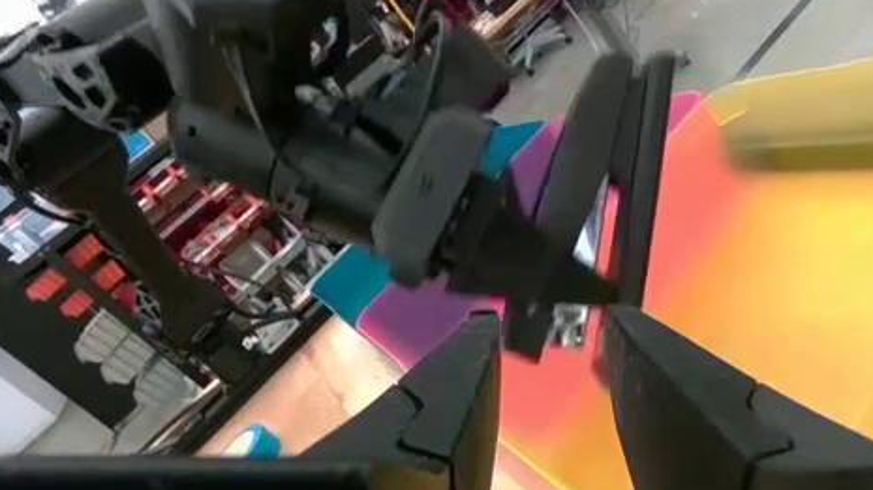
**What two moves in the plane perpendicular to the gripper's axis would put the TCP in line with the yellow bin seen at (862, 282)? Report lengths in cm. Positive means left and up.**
(-16.3, -6.8)

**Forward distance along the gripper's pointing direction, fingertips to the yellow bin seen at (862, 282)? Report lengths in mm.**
158

